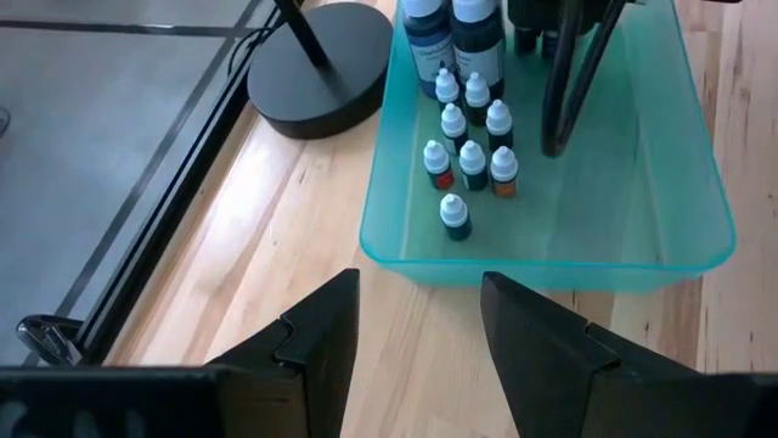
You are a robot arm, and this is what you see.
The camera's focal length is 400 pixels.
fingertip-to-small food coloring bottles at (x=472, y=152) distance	17.6 cm
